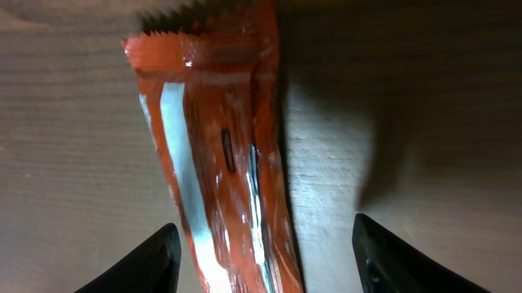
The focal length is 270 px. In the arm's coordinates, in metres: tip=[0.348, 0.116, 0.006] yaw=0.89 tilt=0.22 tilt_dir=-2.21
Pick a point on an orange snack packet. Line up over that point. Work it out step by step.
Orange snack packet: pixel (205, 70)
Going straight down, the gripper lands at: (261, 232)
Error right in the picture ≈ -0.019 m
Error up in the picture ≈ 0.058 m
Picture right, in the arm's axes = (cos(yaw), sin(yaw)) = (cos(0.89), sin(0.89)) = (0.629, 0.777)
Picture up, in the arm's axes = (-sin(yaw), cos(yaw)) = (-0.777, 0.629)
Move = error right · picture right + error up · picture up = -0.019 · (0.629, 0.777) + 0.058 · (-0.777, 0.629) = (-0.057, 0.022) m
New position = tip + move = (0.348, 0.116) + (-0.057, 0.022) = (0.291, 0.138) m
Distance to move = √((-0.057)² + 0.022²) = 0.061 m
Already lined up (within 0.02 m)? 0.061 ≥ 0.02, so no
